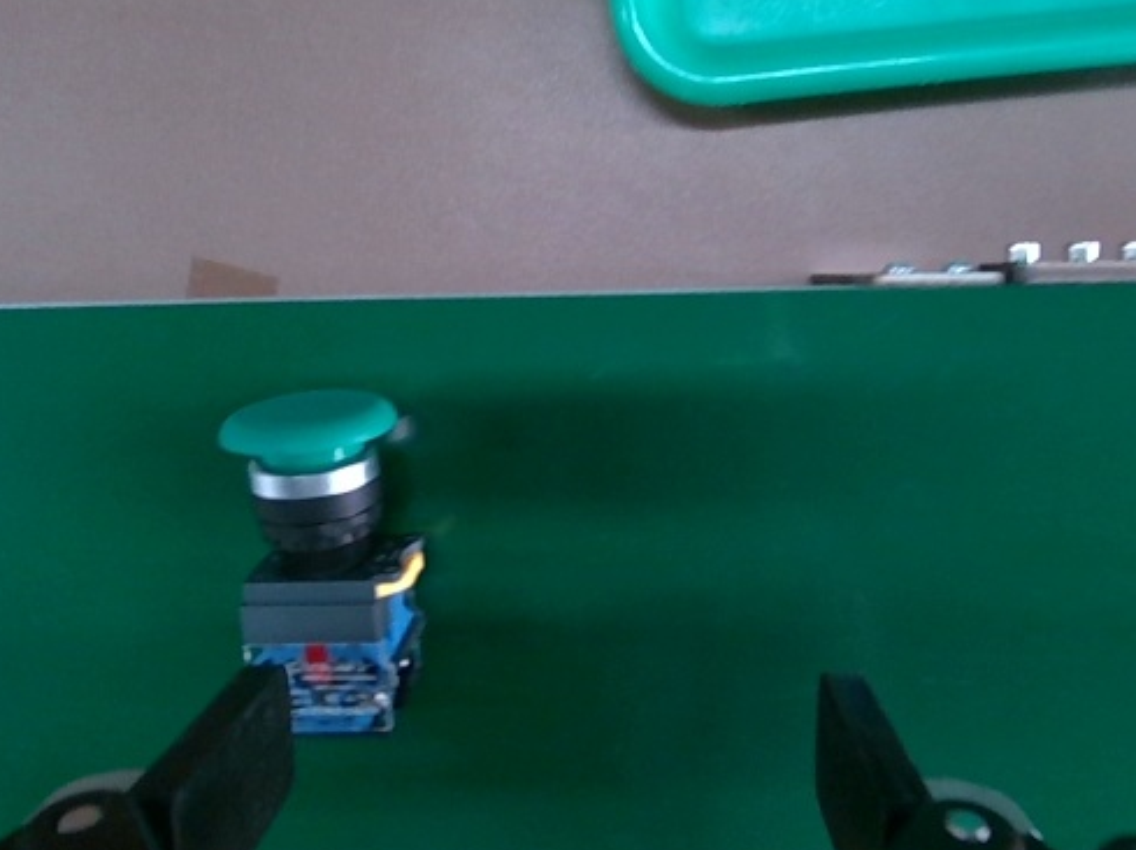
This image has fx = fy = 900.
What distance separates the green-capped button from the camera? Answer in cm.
20.1

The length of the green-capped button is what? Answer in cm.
3.8

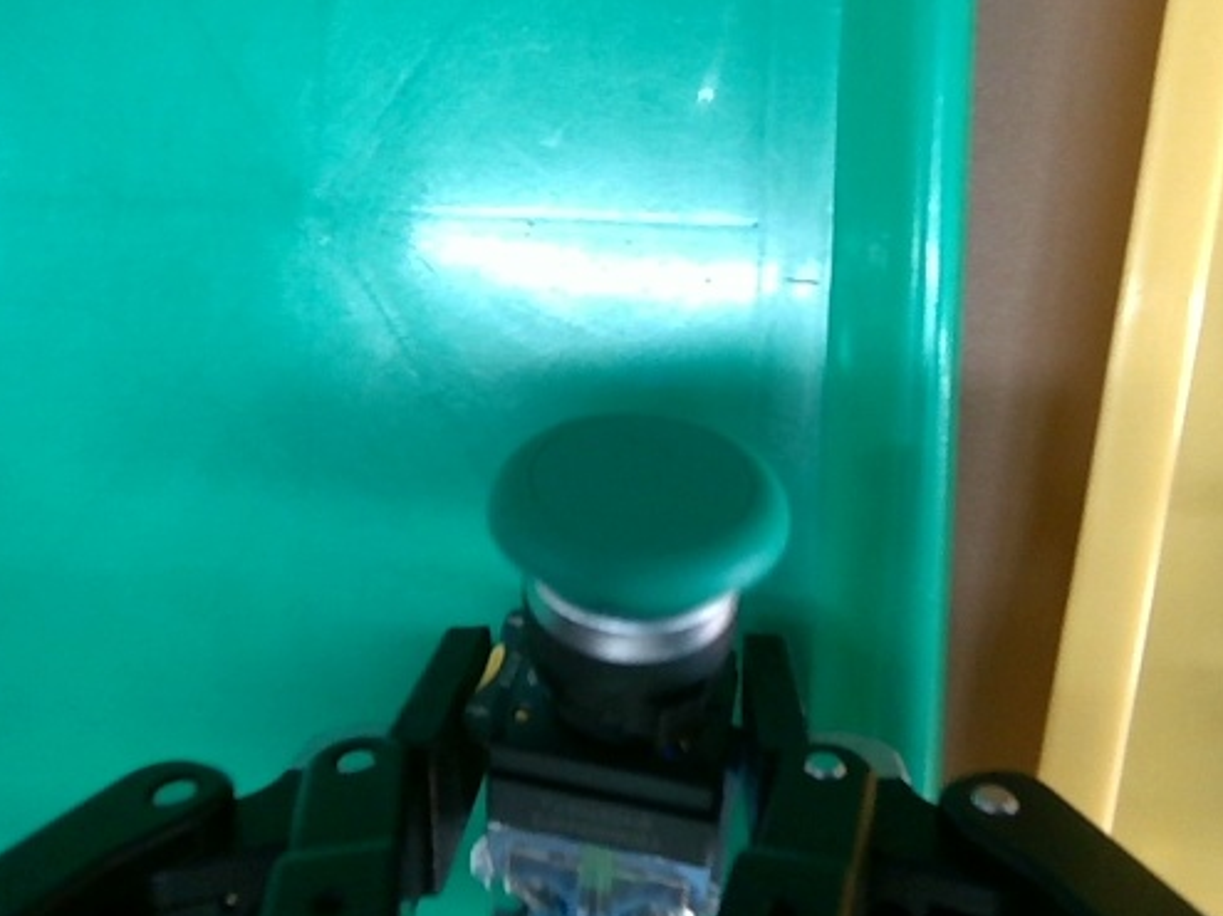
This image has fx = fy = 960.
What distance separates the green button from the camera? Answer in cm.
13.6

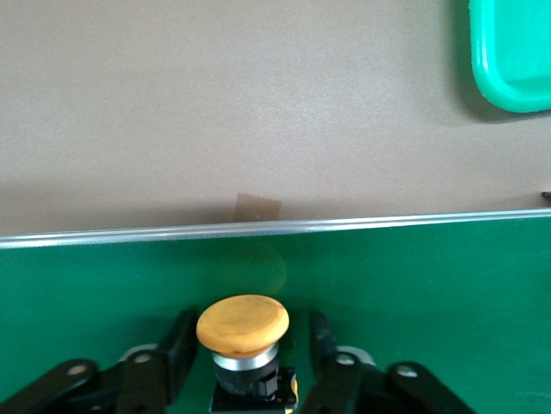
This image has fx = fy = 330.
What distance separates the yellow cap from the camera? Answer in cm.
13.1

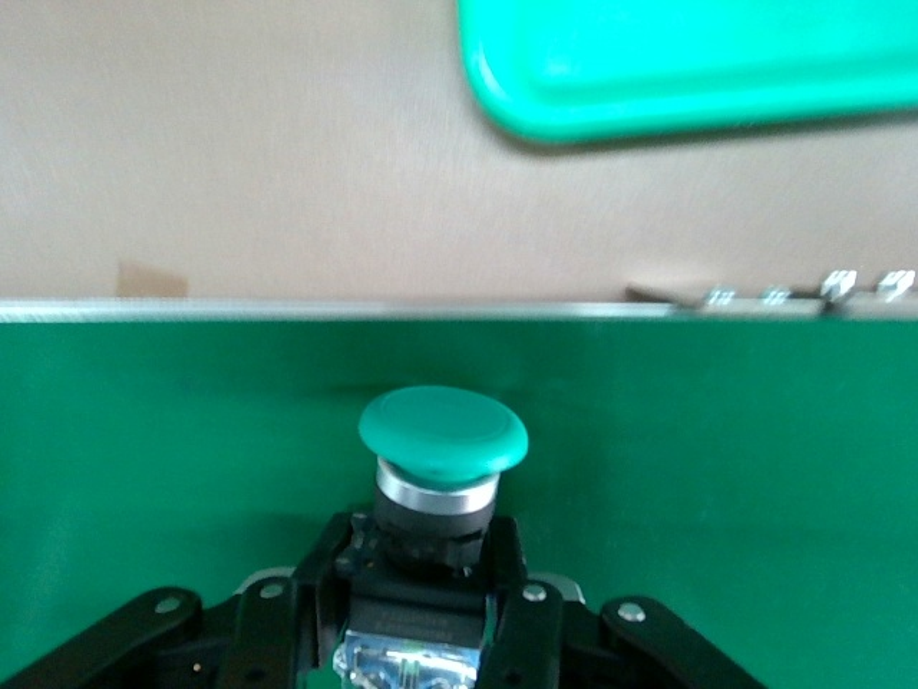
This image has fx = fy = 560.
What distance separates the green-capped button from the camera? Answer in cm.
13.2

